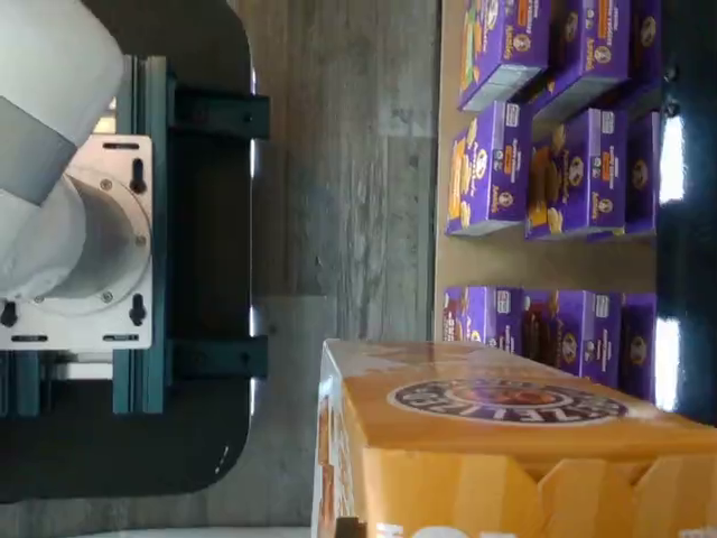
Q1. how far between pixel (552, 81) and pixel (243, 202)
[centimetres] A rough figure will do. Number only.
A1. 45

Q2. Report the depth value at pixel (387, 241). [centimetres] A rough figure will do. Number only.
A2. 104

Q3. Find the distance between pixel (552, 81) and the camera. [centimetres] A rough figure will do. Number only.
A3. 89

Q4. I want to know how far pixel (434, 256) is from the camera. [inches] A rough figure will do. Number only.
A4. 40

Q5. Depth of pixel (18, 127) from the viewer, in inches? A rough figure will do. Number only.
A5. 13

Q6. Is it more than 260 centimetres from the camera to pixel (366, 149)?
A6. No.

